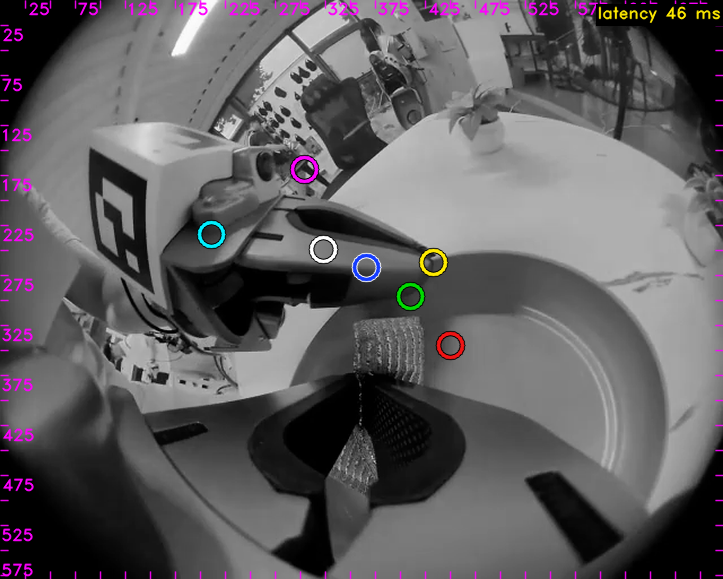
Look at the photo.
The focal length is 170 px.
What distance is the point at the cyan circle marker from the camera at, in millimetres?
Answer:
76
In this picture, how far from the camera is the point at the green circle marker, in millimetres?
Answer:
122
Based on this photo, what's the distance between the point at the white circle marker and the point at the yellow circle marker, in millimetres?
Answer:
72
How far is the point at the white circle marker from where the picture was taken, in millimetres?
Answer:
97
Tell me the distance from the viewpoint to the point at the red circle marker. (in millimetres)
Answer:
109
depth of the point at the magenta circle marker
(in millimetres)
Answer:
1085
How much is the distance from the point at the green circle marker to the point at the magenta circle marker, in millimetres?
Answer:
1415
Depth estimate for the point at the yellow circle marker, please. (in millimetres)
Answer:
110
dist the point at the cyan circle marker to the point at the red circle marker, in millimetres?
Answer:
167
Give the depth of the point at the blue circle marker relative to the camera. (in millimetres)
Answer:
100
